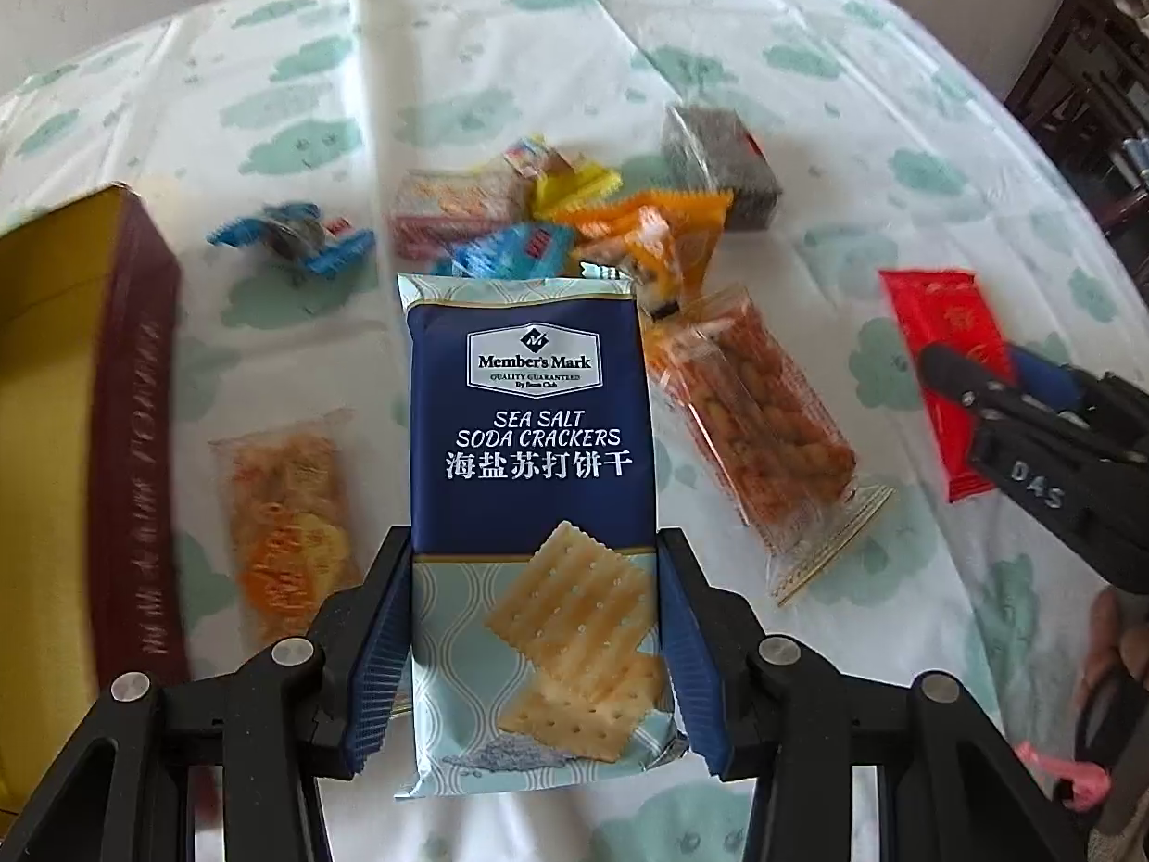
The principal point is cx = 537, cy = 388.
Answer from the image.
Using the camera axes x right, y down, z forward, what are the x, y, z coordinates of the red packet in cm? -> (17.8, -4.1, 20.5)
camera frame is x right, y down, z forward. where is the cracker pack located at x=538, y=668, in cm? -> (0.0, 5.2, 10.0)
